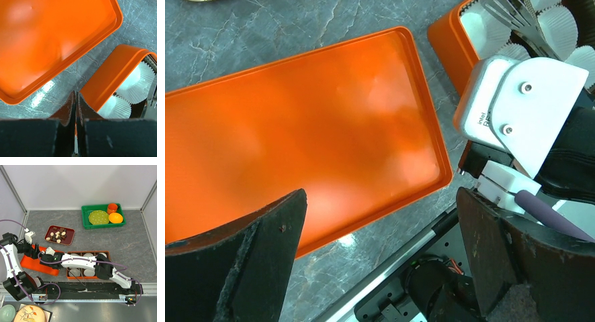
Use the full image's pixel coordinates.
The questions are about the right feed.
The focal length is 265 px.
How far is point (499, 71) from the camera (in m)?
0.118
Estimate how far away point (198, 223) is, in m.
0.267
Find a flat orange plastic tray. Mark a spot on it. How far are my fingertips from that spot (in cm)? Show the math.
Where the fingertips would meet: pixel (380, 194), depth ≈ 14.9 cm
Flat orange plastic tray: pixel (299, 127), depth ≈ 28.6 cm
Forward = object depth - fingertip depth = 28.6 - 14.9 = 13.7 cm
Right of the fingertips ≈ -9.1 cm
Down from the fingertips ≈ -5.6 cm
Distance = √(forward² + right² + down²) = √(13.7² + (-9.1)² + (-5.6)²) = 17.4 cm
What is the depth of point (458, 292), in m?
0.249
